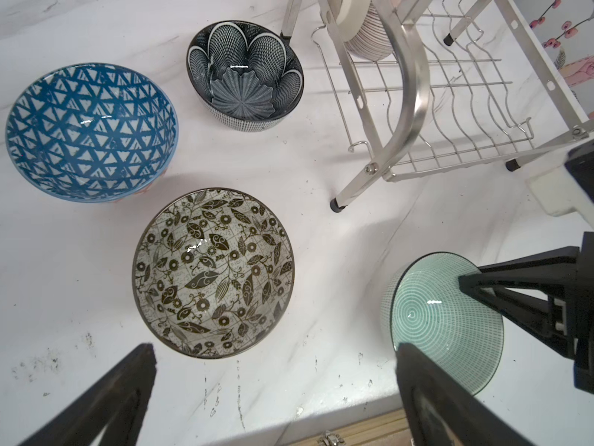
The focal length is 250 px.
(1) Compare the navy petal bowl near [245, 74] and the floral bowl near [212, 272]: which one is closer to the gripper's fingertips?
Solution: the floral bowl
(2) Left or right: which way does the blue lattice bowl near [91, 131] travel to reach the floral bowl near [212, 272] in this shot?
Solution: right
(3) Looking at this image, would you say the lined bowl near [367, 42] sits within 43 cm of the gripper's fingertips in a direct line? Write 1 for yes and 0 for no.
Solution: 1
(4) Would the fingertips stop short of the blue lattice bowl near [91, 131] with the gripper advancing 24 cm? Write 1 for yes and 0 for no.
Solution: 0
